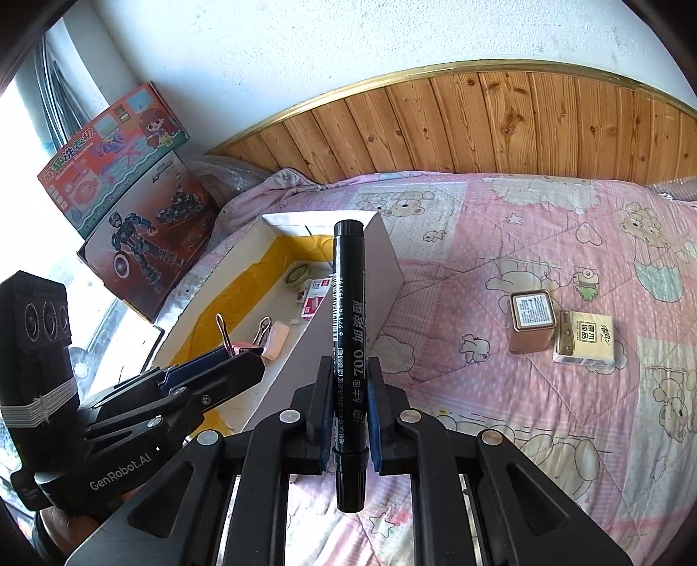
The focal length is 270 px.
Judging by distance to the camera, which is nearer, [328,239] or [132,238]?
[328,239]

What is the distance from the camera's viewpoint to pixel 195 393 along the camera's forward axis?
107 mm

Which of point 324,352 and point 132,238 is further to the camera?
point 132,238

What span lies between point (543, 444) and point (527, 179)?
44.9 cm

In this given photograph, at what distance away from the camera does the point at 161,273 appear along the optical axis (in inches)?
26.17

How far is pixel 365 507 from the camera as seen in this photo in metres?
0.21

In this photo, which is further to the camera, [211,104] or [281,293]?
[211,104]

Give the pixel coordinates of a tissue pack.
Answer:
(586,344)

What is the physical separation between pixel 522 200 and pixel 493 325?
0.847 feet

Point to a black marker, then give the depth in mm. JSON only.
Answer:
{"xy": [347, 304], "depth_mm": 109}

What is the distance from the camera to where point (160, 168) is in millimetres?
604

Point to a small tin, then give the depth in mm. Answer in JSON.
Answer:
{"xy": [532, 319], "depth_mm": 212}

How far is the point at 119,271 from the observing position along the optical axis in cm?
54.3

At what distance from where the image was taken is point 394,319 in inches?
13.38

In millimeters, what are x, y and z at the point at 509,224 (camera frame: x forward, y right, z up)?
(351, 249, 109)

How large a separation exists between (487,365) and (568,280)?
0.16 metres

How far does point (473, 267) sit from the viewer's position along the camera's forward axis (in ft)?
1.10

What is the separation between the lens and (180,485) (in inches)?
1.87

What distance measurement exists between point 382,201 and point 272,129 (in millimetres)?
352

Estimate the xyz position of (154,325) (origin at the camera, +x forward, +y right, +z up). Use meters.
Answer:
(0.623, -0.555, -0.088)

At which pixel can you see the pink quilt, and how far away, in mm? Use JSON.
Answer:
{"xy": [545, 226], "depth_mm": 320}
